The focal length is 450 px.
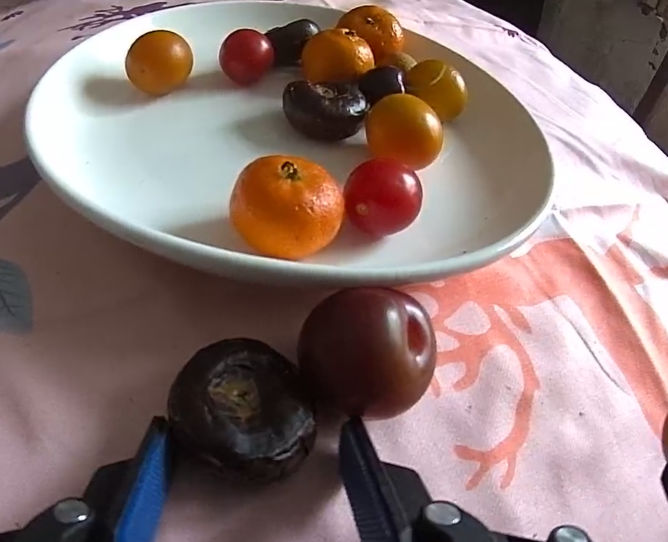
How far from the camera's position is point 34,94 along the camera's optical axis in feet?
0.52

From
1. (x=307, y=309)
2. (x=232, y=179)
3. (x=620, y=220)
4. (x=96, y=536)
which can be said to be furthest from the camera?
(x=620, y=220)

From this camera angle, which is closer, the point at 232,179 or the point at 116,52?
the point at 232,179

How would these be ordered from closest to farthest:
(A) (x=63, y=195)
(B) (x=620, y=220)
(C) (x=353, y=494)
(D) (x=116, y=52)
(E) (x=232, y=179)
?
(C) (x=353, y=494) → (A) (x=63, y=195) → (E) (x=232, y=179) → (D) (x=116, y=52) → (B) (x=620, y=220)

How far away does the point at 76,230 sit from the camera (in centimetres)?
16.0

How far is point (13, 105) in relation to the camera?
0.21 meters

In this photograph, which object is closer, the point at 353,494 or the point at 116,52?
the point at 353,494

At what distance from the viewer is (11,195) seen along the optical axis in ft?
0.54

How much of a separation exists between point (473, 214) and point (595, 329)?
0.255ft

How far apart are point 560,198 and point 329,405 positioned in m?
0.20

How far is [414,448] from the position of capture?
131 mm

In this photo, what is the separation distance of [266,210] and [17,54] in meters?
0.29

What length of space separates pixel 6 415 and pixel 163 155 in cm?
13.0

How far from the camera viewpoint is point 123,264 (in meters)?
0.15

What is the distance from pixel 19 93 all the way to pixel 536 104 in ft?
1.23

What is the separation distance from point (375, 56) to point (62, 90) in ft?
0.60

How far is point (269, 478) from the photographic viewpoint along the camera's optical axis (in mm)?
104

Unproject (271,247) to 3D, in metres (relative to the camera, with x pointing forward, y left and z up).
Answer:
(0.144, 0.020, 0.008)

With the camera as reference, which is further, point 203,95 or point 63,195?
point 203,95

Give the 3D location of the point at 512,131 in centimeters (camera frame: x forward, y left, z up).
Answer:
(22.6, -10.0, 7.7)

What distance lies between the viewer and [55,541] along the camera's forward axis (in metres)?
0.06

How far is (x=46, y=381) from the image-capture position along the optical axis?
0.12 meters

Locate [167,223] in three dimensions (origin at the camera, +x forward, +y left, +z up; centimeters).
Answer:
(15.8, 6.1, 1.8)
